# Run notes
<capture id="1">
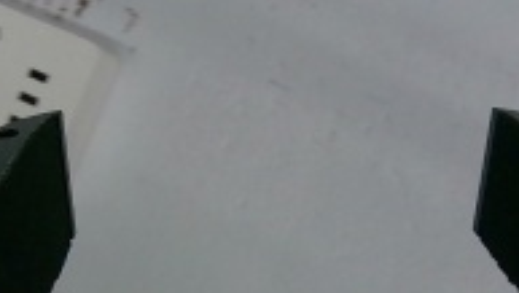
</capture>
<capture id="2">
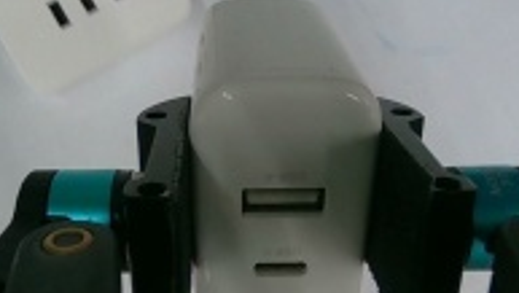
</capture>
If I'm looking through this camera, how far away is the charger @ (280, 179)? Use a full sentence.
The charger @ (280, 179) is at a depth of 9.9 cm.
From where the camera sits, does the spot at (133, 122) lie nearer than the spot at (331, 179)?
No
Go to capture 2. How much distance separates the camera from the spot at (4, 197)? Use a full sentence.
Along the camera's viewing axis, the spot at (4, 197) is 29.3 cm out.
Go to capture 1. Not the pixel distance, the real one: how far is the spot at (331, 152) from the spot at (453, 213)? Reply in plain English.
Straight-line distance, the spot at (331, 152) to the spot at (453, 213): 7.0 cm.
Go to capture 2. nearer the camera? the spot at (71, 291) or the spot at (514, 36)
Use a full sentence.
Between the spot at (71, 291) and the spot at (514, 36), the one closer to the camera is the spot at (71, 291).
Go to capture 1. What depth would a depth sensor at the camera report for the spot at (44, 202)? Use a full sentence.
The camera sees the spot at (44, 202) at a depth of 9.4 cm.
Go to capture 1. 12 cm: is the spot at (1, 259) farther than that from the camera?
No
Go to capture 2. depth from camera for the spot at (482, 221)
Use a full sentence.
The image puts the spot at (482, 221) at a depth of 9.0 cm.
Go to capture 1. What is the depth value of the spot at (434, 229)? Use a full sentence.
The spot at (434, 229) appears at a camera distance of 31.4 cm.
